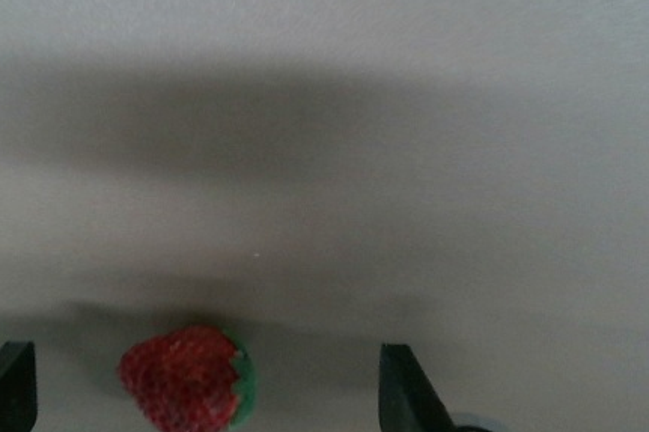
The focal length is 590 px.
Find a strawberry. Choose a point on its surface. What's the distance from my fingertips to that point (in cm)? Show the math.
Where the fingertips would meet: at (209, 356), depth ~ 16.4 cm
Strawberry: at (188, 377), depth ~ 15.4 cm
Forward = object depth - fingertip depth = 15.4 - 16.4 = -1.0 cm
Right of the fingertips ~ -0.5 cm
Down from the fingertips ~ 0.1 cm
Straight-line distance = sqrt(forward**2 + right**2 + down**2) = sqrt((-1.0)**2 + (-0.5)**2 + 0.1**2) = 1.1 cm
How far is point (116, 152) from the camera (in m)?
0.16
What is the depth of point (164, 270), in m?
0.17
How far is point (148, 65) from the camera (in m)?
0.16
